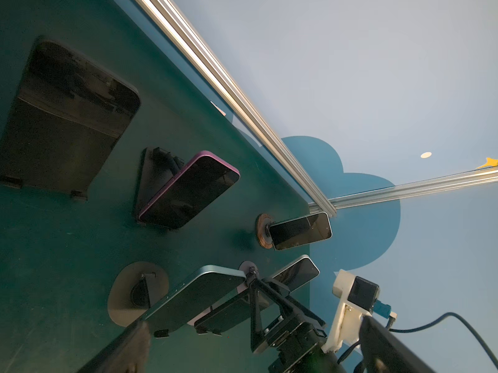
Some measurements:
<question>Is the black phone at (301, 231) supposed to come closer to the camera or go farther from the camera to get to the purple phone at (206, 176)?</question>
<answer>closer</answer>
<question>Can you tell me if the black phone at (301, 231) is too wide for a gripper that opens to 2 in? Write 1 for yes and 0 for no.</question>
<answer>1</answer>
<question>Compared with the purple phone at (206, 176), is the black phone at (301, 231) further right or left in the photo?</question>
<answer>right</answer>
